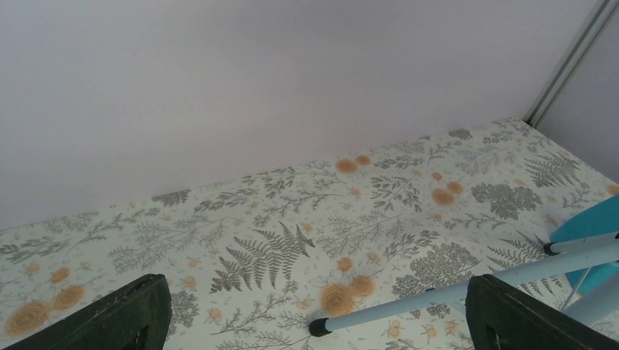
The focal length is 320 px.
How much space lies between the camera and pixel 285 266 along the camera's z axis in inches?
17.63

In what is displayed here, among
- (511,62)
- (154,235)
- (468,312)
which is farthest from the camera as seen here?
(511,62)

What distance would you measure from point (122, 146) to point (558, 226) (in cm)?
69.7

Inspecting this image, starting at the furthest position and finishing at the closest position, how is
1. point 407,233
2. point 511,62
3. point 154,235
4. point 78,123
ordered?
point 511,62, point 407,233, point 154,235, point 78,123

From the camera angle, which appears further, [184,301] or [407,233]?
[407,233]

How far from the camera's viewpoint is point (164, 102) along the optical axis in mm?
429

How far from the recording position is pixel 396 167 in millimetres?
618

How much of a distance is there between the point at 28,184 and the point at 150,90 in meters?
0.21

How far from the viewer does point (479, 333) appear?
0.09 metres

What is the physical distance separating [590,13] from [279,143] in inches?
26.75

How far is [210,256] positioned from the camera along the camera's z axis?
450 mm

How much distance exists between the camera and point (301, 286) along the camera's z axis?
42.7 cm

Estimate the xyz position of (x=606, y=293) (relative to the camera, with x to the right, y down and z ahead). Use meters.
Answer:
(0.177, 0.070, 0.188)

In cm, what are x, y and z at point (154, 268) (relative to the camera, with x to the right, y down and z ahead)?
(-20.7, 12.5, 43.1)

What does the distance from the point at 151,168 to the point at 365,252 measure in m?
0.34

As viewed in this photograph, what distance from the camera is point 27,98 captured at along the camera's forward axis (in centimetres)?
36.3

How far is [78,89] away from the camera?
0.38 metres

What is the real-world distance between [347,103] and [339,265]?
0.879 ft

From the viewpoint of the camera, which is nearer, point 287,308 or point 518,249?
point 287,308

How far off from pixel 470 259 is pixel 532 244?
0.386ft

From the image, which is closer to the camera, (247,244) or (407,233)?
(247,244)

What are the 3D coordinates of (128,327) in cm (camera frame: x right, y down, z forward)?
(-4.3, 3.6, 7.6)

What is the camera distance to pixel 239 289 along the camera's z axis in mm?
419
